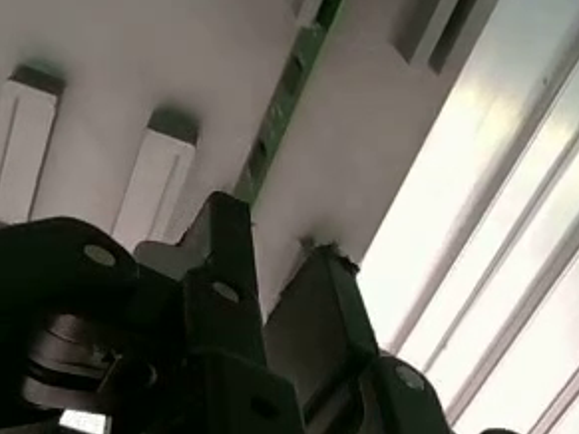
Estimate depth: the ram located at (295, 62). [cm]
26.0 centimetres
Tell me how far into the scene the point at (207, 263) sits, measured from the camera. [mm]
122 millimetres
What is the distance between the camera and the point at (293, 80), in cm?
26.3 centimetres
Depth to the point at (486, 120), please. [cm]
28.4 centimetres
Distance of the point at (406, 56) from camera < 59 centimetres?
Yes
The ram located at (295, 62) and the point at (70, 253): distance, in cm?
16.7 centimetres
